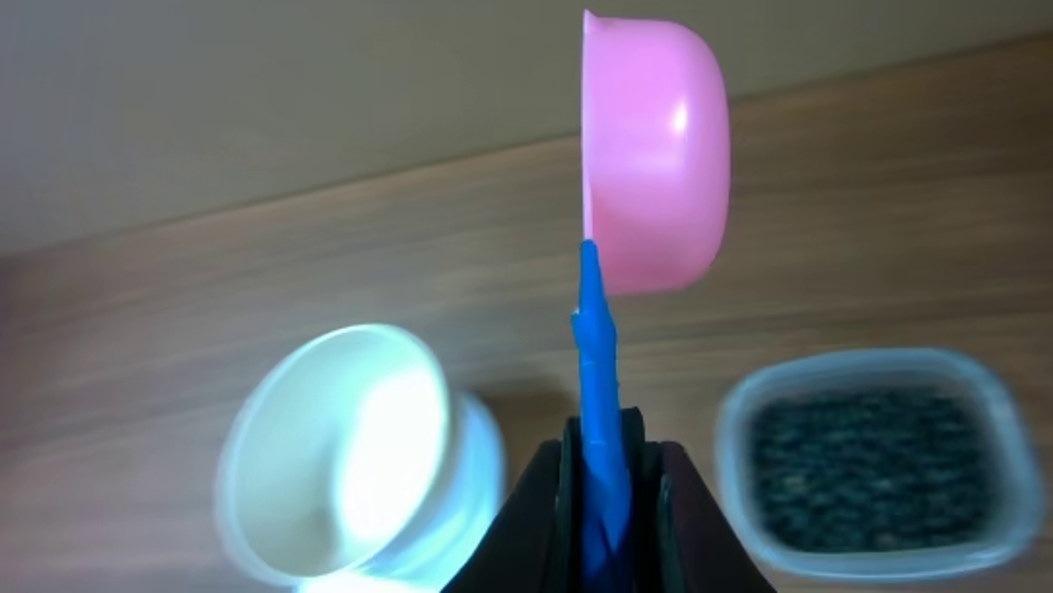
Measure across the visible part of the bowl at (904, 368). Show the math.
Actual size ≈ 16.4 cm
Opposite edges: (719, 473), (1034, 458)
Apparent size = √((1034 − 719)² + (473 − 458)²) = 315 px
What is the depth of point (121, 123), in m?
0.62
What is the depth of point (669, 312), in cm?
50.9
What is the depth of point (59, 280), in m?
0.77
